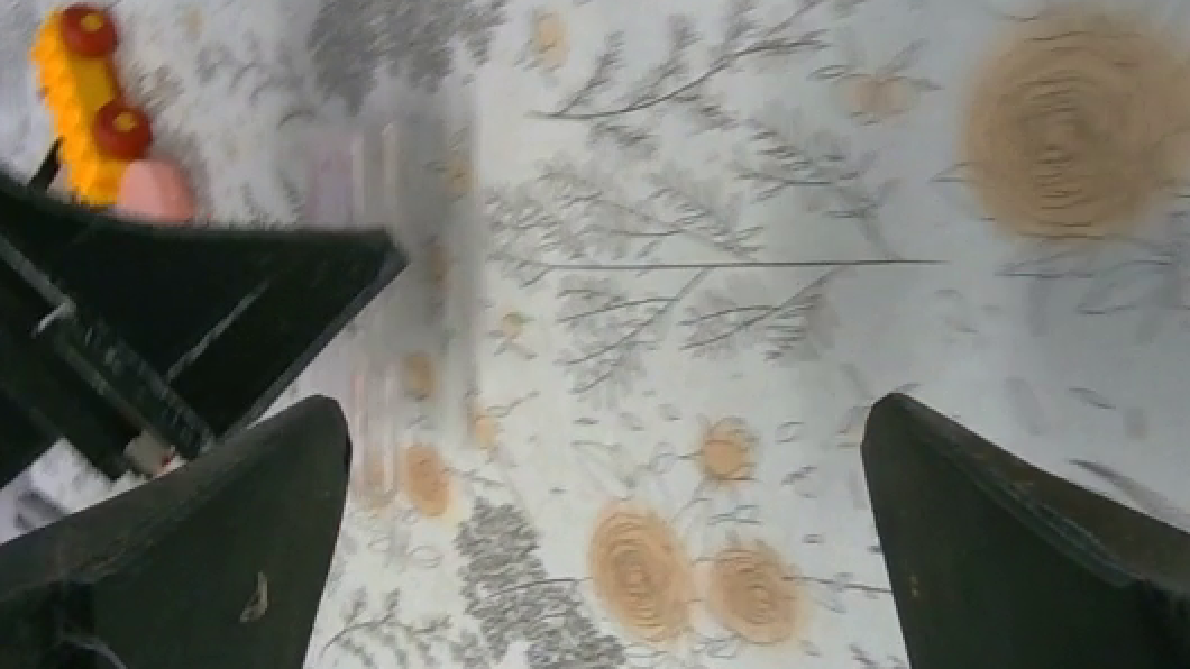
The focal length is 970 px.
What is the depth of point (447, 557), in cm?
35.7
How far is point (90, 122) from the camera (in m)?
0.49
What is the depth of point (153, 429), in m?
0.24
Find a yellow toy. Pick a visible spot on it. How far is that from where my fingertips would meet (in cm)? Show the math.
Where the fingertips would meet: pixel (605, 416), depth ≈ 14.9 cm
Yellow toy: pixel (102, 129), depth ≈ 48.1 cm
Ahead = object depth − fingertip depth = 48.1 − 14.9 = 33.2 cm
Right of the fingertips ≈ -25.3 cm
Down from the fingertips ≈ -10.2 cm
Distance = √(ahead² + right² + down²) = √(33.2² + (-25.3)² + (-10.2)²) = 43.0 cm
